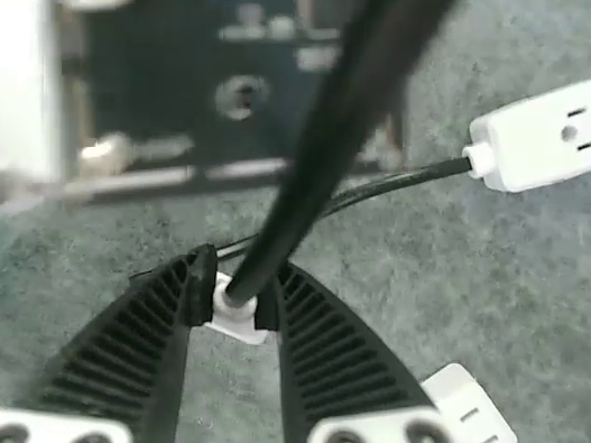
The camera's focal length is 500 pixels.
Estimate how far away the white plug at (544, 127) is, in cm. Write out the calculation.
Real size ≈ 3.0 cm
Edges: (535, 97), (561, 179)
Size in the image = √((561 − 535)² + (179 − 97)²) = 86 px
Distance from the camera = focal length × real size / size in the image = 500 × 3.0 / 86 = 17.4 cm
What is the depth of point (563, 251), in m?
0.194
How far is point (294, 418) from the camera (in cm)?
8.2
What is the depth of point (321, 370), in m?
0.090
